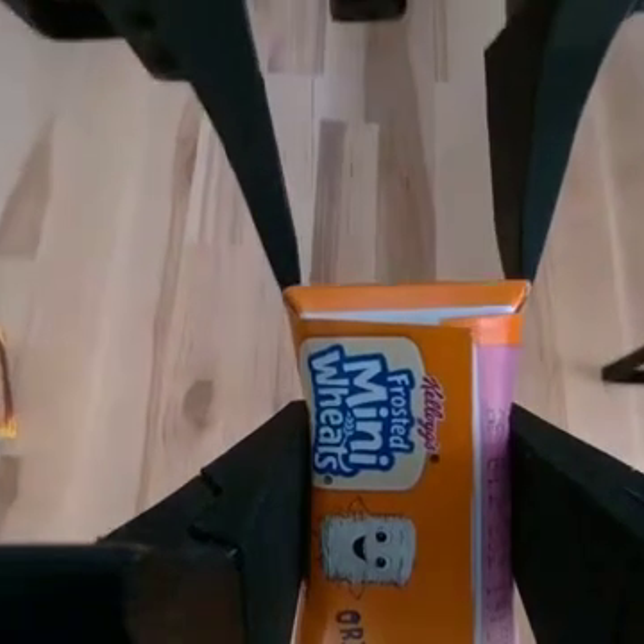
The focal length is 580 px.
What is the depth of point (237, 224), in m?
0.407
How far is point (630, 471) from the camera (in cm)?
7.4
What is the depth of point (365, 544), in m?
0.089
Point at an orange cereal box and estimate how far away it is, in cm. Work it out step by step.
Position in the image: (405, 347)
Endpoints: (312, 462), (507, 462)
Size in the image = 507 - 312 = 195 px
Actual size ≈ 3.0 cm
Depth = focal length * actual size / size in the image = 580 * 3.0 / 195 = 8.9 cm
